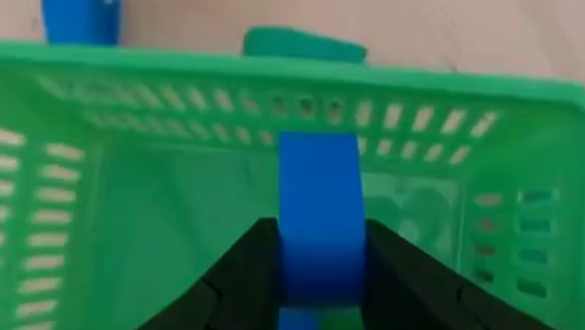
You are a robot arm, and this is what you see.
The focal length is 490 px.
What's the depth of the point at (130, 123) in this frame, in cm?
14.6cm
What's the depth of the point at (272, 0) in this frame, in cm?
16.5cm
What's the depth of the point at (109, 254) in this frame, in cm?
15.9cm
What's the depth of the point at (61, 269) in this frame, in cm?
15.4cm
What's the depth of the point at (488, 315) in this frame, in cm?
6.6cm
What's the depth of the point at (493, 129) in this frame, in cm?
11.5cm
